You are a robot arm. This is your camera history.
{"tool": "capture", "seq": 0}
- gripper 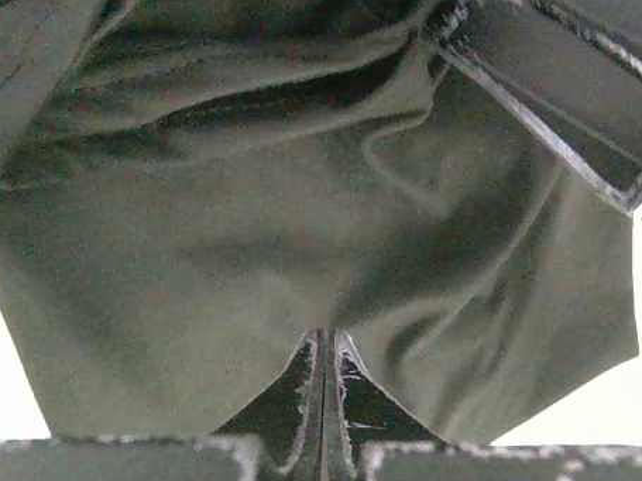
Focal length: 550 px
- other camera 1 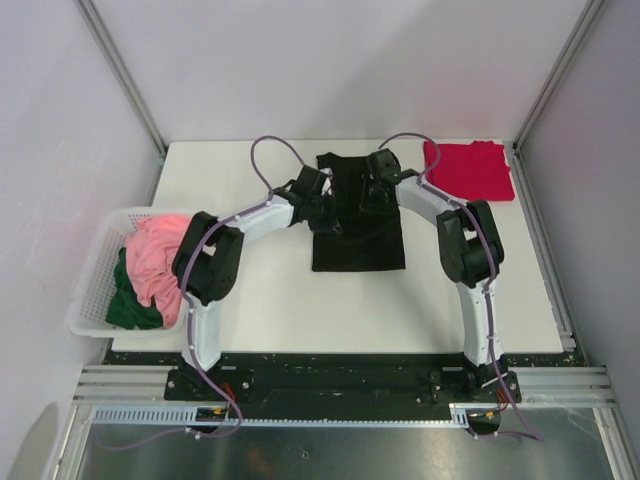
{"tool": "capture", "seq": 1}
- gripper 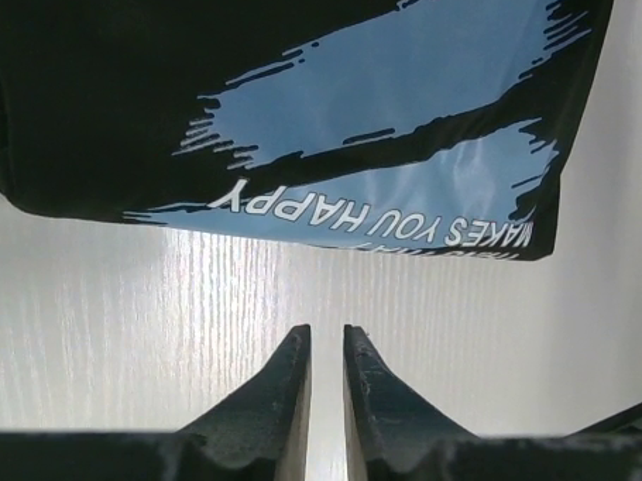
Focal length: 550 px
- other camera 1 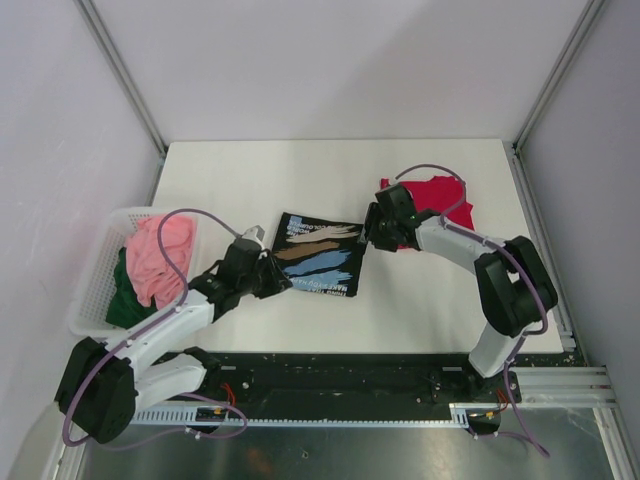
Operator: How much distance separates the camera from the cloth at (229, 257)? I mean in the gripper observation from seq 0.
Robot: about 0.167 m
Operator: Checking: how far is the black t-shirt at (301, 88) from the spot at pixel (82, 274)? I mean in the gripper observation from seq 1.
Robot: about 0.091 m
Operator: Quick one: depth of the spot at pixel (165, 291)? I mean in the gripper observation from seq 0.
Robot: about 0.162 m
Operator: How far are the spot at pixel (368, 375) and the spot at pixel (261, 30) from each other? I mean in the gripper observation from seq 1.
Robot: about 0.104 m
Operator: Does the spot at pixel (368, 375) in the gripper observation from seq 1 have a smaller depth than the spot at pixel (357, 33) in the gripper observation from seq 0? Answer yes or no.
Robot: yes
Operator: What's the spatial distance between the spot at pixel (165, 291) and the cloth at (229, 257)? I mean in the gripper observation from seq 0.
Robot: about 0.022 m
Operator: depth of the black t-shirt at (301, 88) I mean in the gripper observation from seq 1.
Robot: about 0.166 m
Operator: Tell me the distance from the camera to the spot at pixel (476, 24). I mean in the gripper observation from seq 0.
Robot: about 0.140 m
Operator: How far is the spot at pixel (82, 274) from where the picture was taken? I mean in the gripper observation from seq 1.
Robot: about 0.176 m
